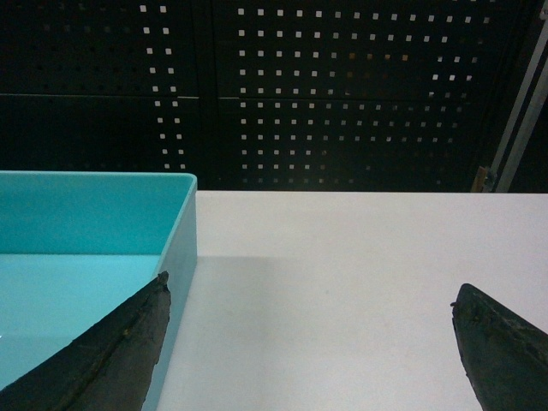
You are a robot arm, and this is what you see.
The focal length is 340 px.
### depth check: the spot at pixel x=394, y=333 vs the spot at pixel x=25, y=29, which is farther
spot at pixel x=25, y=29

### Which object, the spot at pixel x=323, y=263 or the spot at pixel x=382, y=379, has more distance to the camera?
spot at pixel x=323, y=263

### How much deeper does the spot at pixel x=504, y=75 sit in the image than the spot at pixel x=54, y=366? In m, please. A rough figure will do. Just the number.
0.69

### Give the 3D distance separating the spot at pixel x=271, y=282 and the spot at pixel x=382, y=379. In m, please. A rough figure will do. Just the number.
0.14

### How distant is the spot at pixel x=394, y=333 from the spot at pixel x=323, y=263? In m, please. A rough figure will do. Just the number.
0.11

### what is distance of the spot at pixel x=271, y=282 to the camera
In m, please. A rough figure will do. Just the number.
0.37

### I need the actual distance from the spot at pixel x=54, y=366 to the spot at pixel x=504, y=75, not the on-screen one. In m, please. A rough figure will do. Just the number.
0.94

